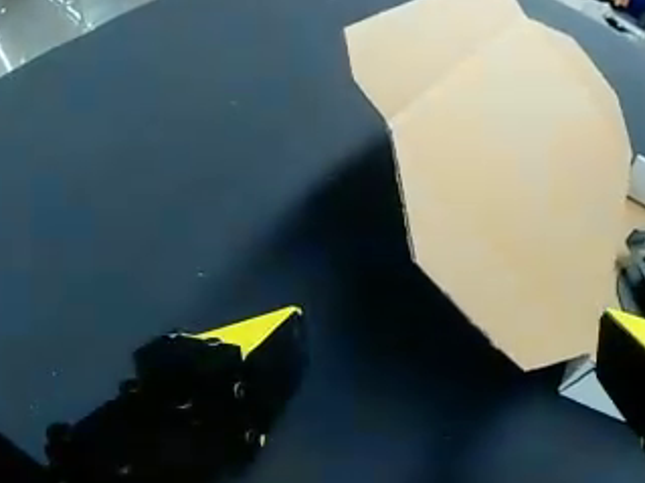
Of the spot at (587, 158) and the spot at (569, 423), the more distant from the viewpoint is the spot at (587, 158).
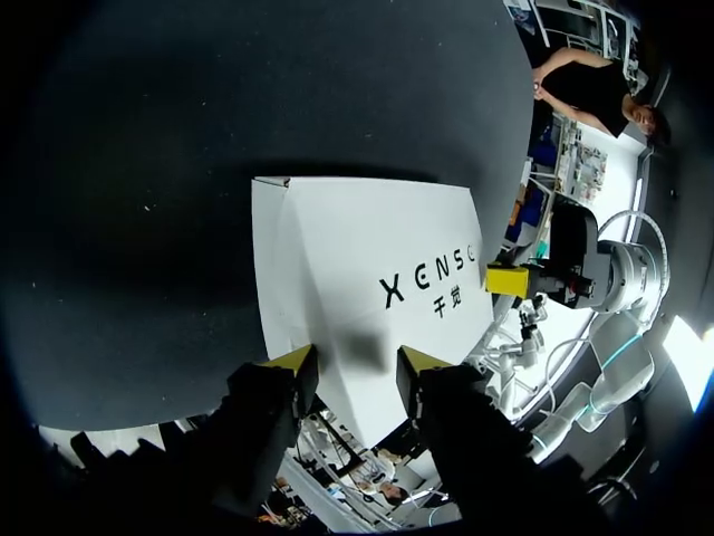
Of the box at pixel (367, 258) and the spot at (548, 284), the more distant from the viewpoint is the spot at (548, 284).
